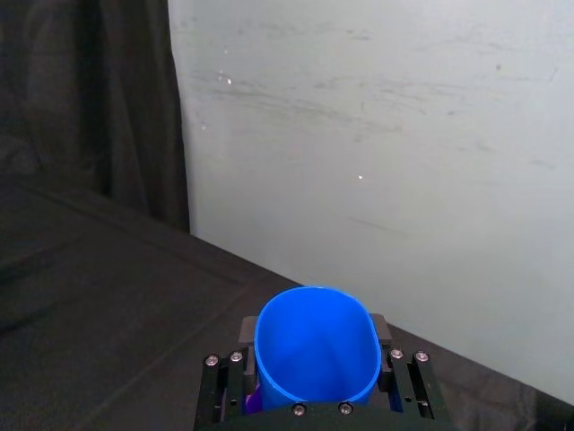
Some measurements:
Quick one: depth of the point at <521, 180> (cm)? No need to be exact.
52 cm.

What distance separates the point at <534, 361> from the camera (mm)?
599 mm.

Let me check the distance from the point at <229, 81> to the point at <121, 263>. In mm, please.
458 mm.

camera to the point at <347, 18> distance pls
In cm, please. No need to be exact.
57 cm.

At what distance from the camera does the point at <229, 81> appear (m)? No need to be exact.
0.74 m.

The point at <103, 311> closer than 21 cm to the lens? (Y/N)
N.

